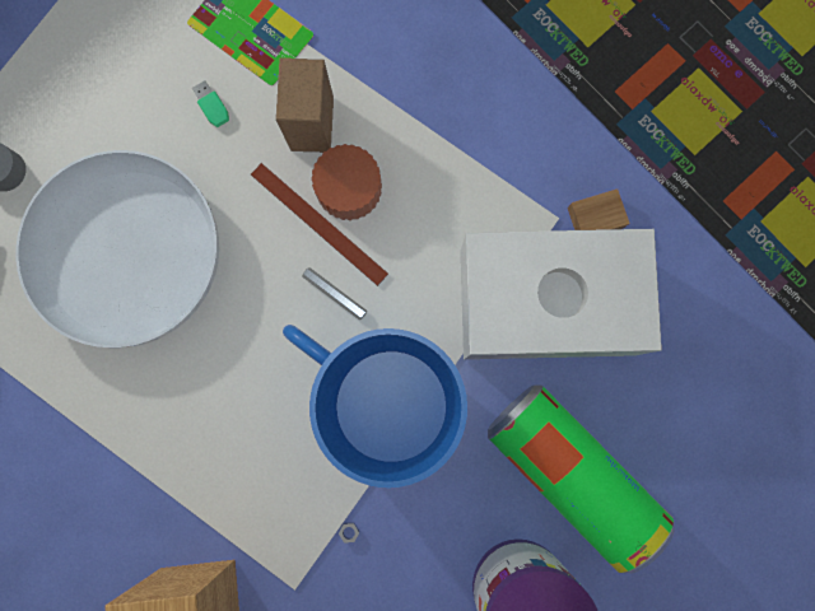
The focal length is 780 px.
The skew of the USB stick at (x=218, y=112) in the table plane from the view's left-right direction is 58 deg.
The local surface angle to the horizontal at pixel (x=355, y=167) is 0 deg.
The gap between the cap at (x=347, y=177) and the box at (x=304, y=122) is 6 mm.
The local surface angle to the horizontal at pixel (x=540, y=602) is 56 deg.
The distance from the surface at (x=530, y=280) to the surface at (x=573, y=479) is 134 mm.
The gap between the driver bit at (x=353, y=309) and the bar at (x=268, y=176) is 19 mm.
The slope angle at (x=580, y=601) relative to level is 56 deg.
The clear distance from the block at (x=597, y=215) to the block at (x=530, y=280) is 5 mm.
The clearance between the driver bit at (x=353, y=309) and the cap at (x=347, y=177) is 42 mm.
